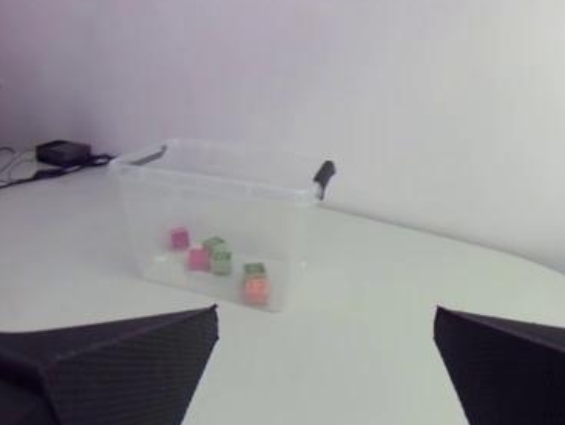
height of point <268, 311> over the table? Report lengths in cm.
Its height is 0.0cm.
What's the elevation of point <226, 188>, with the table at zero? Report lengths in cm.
It's 17.1cm up.
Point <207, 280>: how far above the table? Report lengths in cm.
Its height is 2.7cm.
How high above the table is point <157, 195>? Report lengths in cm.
It's 14.3cm up.
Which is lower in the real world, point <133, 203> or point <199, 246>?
It's point <199, 246>.
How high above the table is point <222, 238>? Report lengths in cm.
Its height is 10.0cm.
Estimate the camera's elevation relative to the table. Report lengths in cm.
The camera is at 29.9cm.
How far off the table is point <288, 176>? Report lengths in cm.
It's 14.1cm up.
